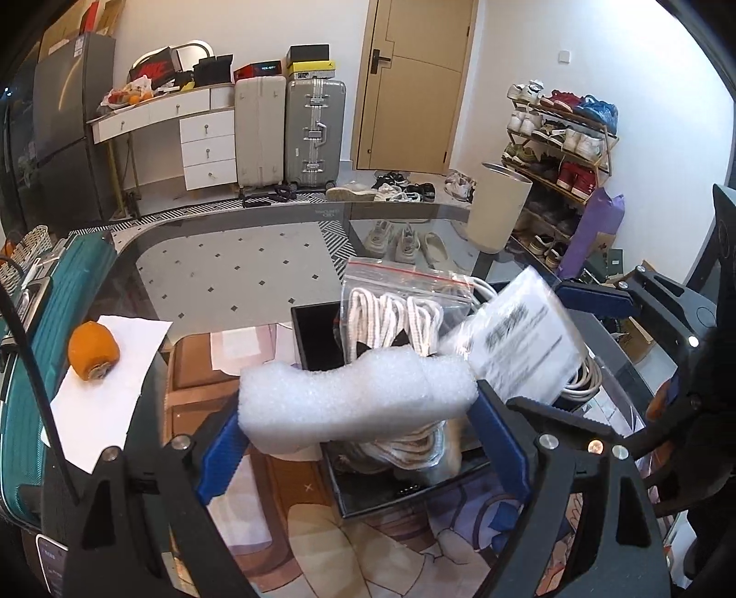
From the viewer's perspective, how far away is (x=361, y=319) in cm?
15.3

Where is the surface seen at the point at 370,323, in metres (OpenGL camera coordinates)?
(0.002, -0.009, -0.150)

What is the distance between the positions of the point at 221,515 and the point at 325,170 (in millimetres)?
1782

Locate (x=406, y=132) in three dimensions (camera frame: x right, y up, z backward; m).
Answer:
(0.333, 1.439, -2.017)

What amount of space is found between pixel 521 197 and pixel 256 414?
40.9 cm

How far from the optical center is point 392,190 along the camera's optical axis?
1.475 meters

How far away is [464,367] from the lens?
10.8 centimetres

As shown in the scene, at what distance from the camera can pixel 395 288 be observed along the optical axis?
0.533ft

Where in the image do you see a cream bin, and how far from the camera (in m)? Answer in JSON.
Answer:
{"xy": [499, 207], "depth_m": 0.358}

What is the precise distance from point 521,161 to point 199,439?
5.935ft

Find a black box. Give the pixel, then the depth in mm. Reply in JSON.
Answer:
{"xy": [313, 331], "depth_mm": 172}

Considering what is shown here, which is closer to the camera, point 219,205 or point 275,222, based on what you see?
point 275,222

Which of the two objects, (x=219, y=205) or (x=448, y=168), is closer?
(x=219, y=205)

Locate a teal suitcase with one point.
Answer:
(42, 350)

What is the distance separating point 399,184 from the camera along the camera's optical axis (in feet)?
5.590

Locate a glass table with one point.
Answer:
[230,272]

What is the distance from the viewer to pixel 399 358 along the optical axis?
0.100 metres

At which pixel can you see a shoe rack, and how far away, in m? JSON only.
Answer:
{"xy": [561, 143], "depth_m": 1.001}

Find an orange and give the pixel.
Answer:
(92, 352)

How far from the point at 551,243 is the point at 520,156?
54.7 centimetres

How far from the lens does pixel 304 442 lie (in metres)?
0.087

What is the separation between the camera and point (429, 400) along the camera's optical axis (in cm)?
9.5

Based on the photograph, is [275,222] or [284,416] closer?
[284,416]
